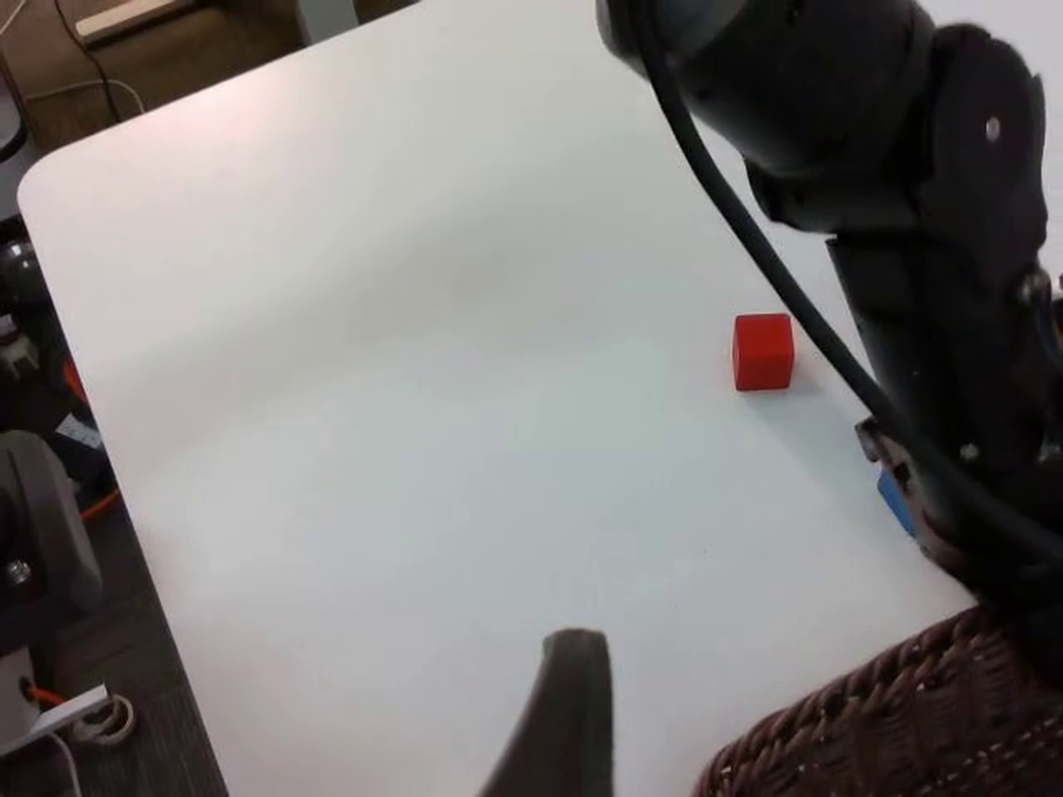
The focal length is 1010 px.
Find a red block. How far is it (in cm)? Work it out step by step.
Position in the image: (761, 352)
Edge pixels: (763, 314), (763, 389)
Size in the image = 389 - 314 = 75 px
True size ≈ 4.0 cm
Distance from the camera = focal length * true size / size in the image = 1010 * 4.0 / 75 = 53.9 cm
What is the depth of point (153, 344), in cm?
61.4
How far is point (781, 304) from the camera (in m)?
0.587
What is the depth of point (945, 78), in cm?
26.4
